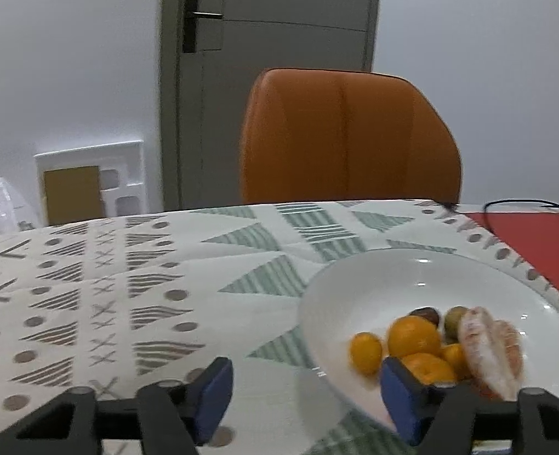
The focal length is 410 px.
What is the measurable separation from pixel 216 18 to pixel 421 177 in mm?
1081

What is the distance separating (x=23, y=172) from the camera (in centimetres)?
143.0

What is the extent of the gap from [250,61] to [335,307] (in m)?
1.44

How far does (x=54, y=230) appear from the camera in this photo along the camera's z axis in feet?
1.40

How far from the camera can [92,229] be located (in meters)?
0.43

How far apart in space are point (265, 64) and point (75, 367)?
1508 millimetres

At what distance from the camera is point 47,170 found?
1.43 m

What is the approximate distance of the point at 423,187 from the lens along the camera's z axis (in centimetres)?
79.8

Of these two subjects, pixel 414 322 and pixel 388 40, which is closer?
pixel 414 322

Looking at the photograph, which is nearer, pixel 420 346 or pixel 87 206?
pixel 420 346

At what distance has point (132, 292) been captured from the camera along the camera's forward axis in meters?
0.32

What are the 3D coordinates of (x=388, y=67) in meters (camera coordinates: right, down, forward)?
(0.431, -0.662, 1.540)

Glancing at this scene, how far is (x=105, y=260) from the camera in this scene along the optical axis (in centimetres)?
36.7

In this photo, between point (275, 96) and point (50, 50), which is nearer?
point (275, 96)

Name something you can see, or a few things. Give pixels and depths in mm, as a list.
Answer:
- white plate (450, 281): 316 mm
- peeled pomelo segment (491, 353): 209 mm
- orange chair (348, 139): 785 mm

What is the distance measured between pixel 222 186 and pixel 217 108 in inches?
12.97

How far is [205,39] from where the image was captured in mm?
1441

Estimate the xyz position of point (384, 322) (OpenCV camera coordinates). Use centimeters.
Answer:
(7.9, 7.1, 29.3)
